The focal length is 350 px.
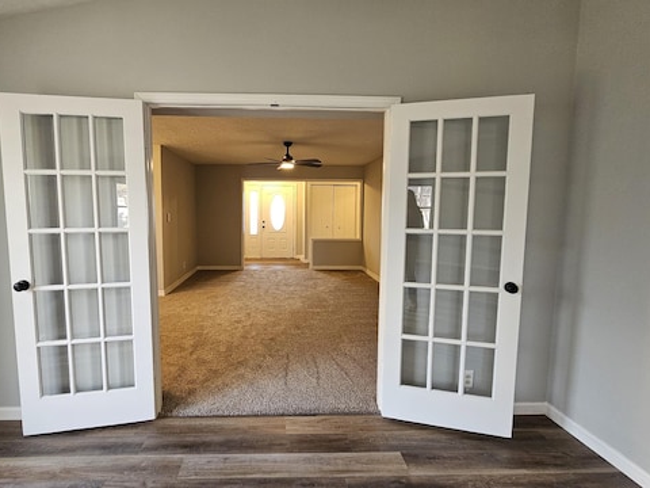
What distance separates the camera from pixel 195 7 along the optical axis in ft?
6.97

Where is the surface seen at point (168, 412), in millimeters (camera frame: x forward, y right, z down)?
(2305, -1093, 1170)

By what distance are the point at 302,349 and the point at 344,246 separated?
5209 mm

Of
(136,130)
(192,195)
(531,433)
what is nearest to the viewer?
(136,130)

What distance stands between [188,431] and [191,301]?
3.27 m

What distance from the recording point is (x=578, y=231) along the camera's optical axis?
2396mm

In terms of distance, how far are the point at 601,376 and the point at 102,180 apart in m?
3.25

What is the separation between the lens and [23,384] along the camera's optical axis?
1.97m

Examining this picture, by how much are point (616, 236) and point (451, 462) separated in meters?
1.57

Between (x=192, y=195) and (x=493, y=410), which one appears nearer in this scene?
(x=493, y=410)

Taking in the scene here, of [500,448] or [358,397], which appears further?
[358,397]

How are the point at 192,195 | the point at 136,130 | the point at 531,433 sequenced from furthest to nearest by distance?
the point at 192,195
the point at 531,433
the point at 136,130

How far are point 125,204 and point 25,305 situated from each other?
0.86 meters

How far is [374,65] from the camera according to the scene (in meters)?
2.31

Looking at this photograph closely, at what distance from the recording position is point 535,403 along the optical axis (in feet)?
8.57

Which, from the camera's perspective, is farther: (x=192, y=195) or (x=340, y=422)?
(x=192, y=195)

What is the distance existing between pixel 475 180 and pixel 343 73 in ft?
3.55

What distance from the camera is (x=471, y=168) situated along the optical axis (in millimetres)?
2273

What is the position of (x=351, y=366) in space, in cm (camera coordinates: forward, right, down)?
(316, 21, 109)

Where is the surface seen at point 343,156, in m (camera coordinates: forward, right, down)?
(7.09, 0.32, -1.75)

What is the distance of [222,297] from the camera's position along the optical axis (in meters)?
5.50

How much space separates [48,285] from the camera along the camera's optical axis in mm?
2001

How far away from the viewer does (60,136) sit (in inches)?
76.9
